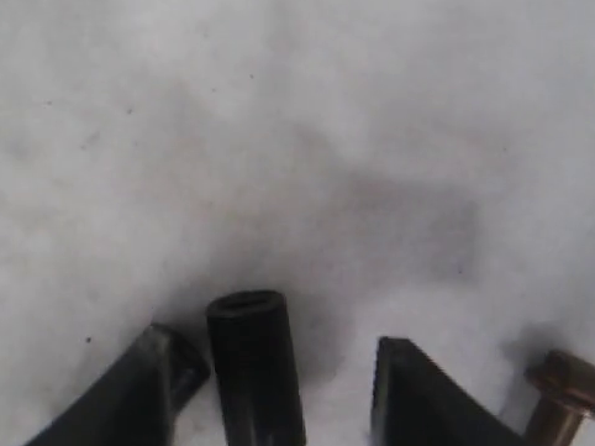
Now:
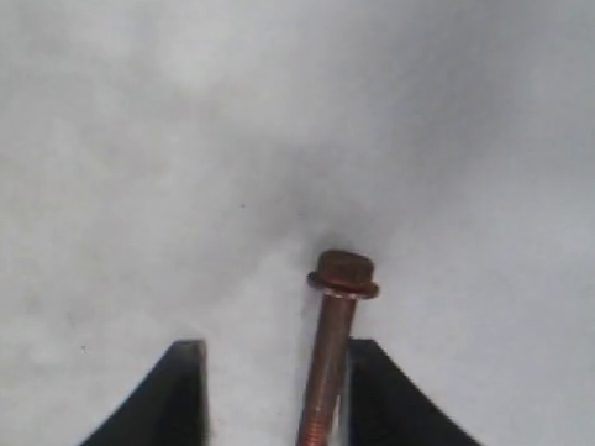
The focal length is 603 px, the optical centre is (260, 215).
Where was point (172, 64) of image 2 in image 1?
[448, 107]
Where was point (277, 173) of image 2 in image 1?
[524, 252]
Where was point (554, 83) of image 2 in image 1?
out of view
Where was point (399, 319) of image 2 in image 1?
out of view
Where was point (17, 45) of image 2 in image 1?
[295, 45]
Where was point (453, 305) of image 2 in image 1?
out of view
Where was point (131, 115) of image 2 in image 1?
[390, 151]
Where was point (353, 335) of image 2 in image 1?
out of view
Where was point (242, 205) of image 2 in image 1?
[478, 278]
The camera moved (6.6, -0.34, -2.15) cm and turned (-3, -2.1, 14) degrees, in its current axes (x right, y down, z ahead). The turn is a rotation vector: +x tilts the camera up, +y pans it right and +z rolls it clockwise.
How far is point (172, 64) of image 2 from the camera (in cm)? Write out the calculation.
In image 1: (448, 107)
Lens distortion: small
Corrected for the turn = (448, 107) rotated by (3, 2.1, -14) degrees = (438, 27)
Disparity in x = 438 - 172 = 266 px
Pixels from centre = 438 - 260 = 178 px
Depth = (focal length · move right - pixels from centre · move ahead) / disparity = (603 · 6.6 - 178 · (-2.15)) / 266 = (3979.8 - (-382.7)) / 266 = 4362.5 / 266 = 16.4 cm
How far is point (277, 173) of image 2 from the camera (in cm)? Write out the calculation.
In image 1: (524, 252)
Lens distortion: small
Corrected for the turn = (524, 252) rotated by (3, 2.1, -14) degrees = (548, 152)
Disparity in x = 548 - 277 = 271 px
Pixels from centre = 548 - 260 = 288 px
Depth = (focal length · move right - pixels from centre · move ahead) / disparity = (603 · 6.6 - 288 · (-2.15)) / 271 = (3979.8 - (-619.2)) / 271 = 4599 / 271 = 17.0 cm
